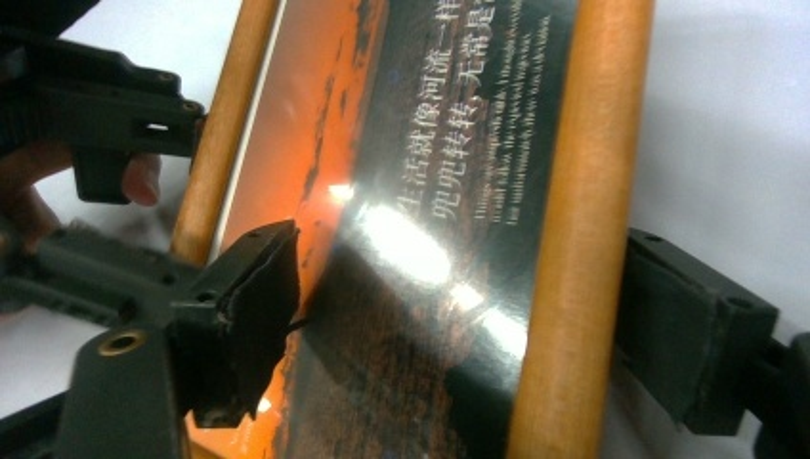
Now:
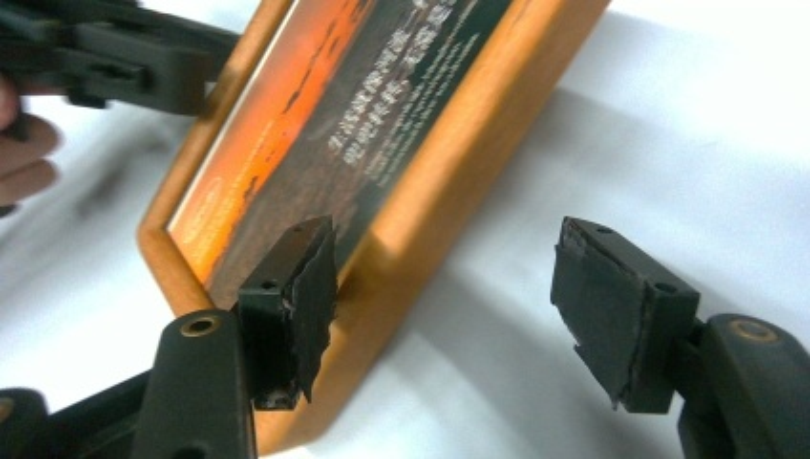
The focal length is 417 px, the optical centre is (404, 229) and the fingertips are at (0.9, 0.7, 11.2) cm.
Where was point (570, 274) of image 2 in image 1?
[306, 414]
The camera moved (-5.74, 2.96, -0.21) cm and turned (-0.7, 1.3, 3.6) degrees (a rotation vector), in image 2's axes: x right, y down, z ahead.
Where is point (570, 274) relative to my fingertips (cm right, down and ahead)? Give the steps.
In image 1: (306, 414)
Lens distortion: small
With the camera's turn undone = (306, 414) rotated by (0.7, -1.3, -3.6) degrees = (308, 415)
Shift in x = 308 − 570 = -262 px
Pixels from centre = 308 − 404 = -96 px
Depth = (focal length × move right − pixels from centre × move ahead) / shift = (417 × (-5.74) − (-96) × (-0.21)) / (-262) = (-2393.58 − 20.16) / (-262) = -2413.74 / (-262) = 9.2 cm
Right of the camera = (x − centre x) × depth / focal length = (570 − 404) × 9.2 / 417 = 3.7 cm
Down from the camera = (y − centre y) × depth / focal length = (274 − 229) × 9.2 / 417 = 1.0 cm
Offset = (right, down, depth) − fingertips = (3.7, 1.0, 9.2) − (0.9, 0.7, 11.2) = (2.8, 0.3, -2.0) cm
Would the fingertips close on that exact spot? maybe
